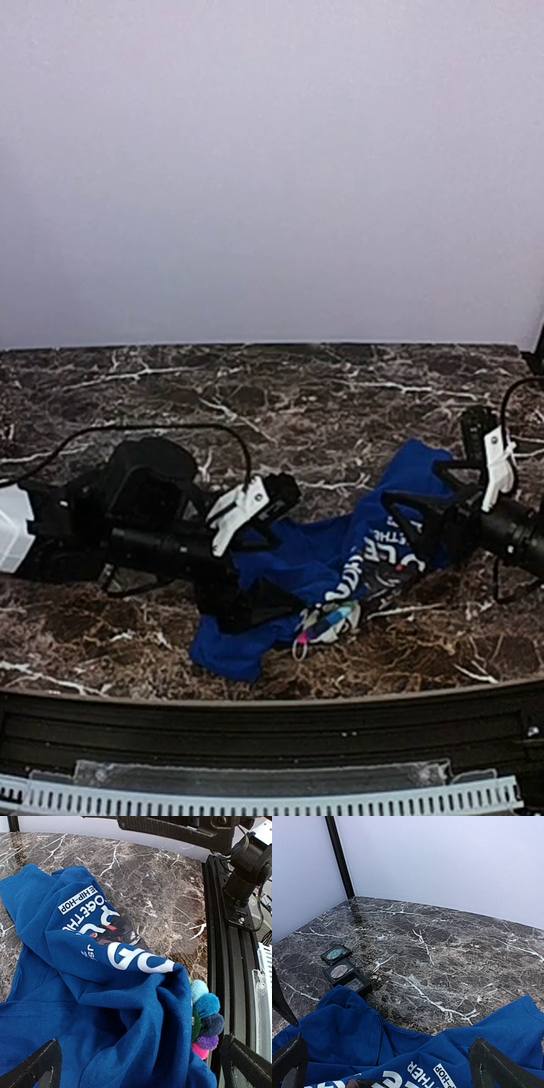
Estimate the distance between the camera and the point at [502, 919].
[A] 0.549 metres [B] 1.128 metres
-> A
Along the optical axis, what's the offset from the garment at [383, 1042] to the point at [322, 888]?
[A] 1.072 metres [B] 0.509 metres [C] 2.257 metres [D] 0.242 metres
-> B
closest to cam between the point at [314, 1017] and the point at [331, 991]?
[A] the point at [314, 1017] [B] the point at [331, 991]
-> A
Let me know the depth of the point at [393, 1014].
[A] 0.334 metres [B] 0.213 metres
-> A
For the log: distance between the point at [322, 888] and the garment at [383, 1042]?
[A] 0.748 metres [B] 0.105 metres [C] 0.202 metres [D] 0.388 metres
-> A
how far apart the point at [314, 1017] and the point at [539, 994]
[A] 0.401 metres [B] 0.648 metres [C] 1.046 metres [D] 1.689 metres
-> A
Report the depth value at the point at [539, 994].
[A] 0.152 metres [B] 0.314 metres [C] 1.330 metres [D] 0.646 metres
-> B
